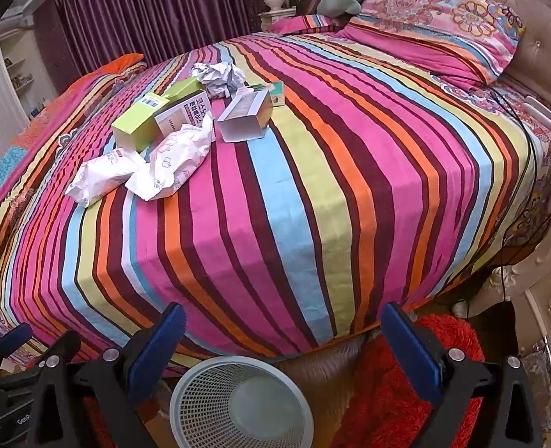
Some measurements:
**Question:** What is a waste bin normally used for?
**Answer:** It is used for holding rubbish until it is thrown out.

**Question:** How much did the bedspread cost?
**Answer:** I can't tell its price from the photo.

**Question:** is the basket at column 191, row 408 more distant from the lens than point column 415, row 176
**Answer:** yes

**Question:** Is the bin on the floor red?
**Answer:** No, it's white.

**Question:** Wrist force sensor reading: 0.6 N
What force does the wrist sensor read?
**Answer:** 0.6 N

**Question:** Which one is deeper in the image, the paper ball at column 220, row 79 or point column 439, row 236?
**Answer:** paper ball at column 220, row 79

